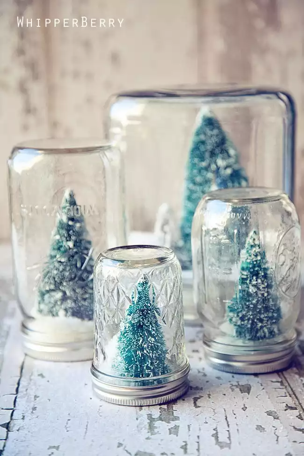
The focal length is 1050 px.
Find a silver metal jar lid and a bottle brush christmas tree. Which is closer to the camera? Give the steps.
Silver metal jar lid: at (140, 388), depth ≈ 76.1 cm
Bottle brush christmas tree: at (206, 174), depth ≈ 91.4 cm
Depths: 76.1 < 91.4
Closer: silver metal jar lid
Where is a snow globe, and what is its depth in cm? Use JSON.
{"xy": [197, 156], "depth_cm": 91.5}
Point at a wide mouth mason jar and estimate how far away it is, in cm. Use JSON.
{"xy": [62, 238], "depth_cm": 83.6}
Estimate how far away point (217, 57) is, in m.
1.105
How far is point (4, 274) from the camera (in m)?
1.077
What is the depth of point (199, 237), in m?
0.828
